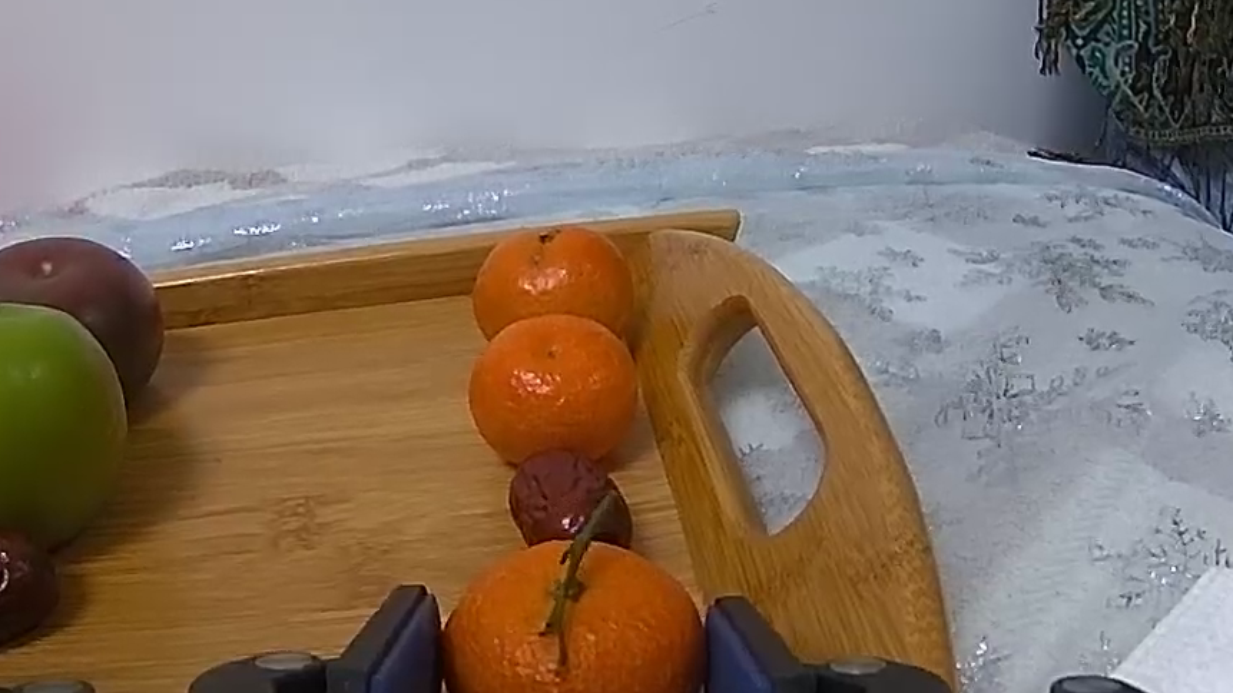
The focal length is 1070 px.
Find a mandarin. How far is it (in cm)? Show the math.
Location: (550, 381)
Endpoints: (468, 390), (636, 387)
Size in pixels = sqrt((636 - 468)^2 + (390 - 387)^2) = 168 px
True size: about 3.7 cm
Distance from the camera = focal length * true size / size in pixels = 1070 * 3.7 / 168 = 23.6 cm
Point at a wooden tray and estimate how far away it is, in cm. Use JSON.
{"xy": [311, 466], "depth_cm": 24.9}
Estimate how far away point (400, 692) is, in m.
0.11
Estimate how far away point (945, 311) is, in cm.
32.7
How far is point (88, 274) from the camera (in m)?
0.27
